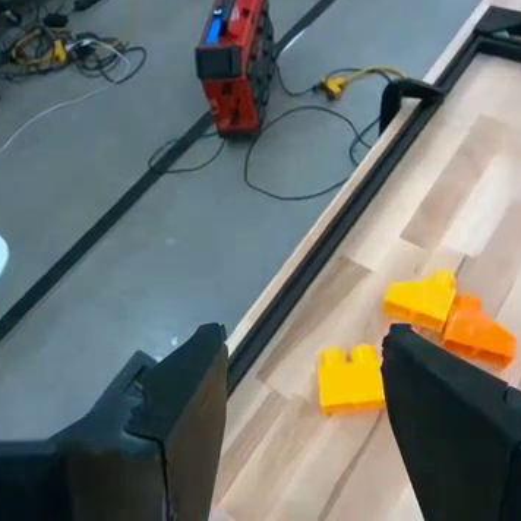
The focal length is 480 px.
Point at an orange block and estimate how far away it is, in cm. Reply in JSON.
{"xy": [474, 338], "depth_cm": 44.4}
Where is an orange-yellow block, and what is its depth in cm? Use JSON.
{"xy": [349, 376], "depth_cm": 45.0}
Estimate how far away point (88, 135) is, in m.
2.075
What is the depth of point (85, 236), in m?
1.777
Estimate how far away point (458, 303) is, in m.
0.457
